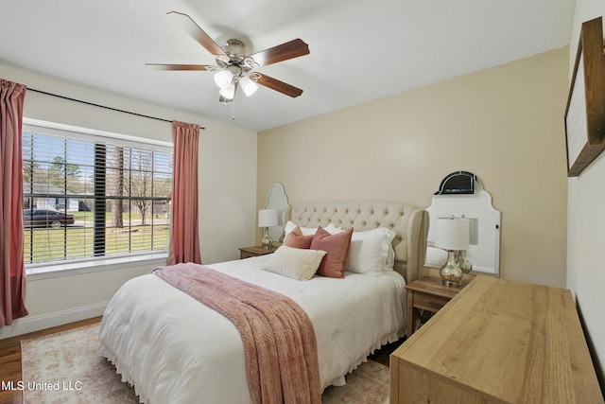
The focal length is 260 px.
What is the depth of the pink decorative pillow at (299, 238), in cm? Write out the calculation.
Endpoints: (284, 236), (311, 242)
Actual size ≈ 29.5 cm
Size in pixels = √((311 − 284)² + (242 − 236)²) = 28 px
Depth = focal length × actual size ÷ size in pixels = 260 × 29.5 ÷ 28 = 273.9 cm
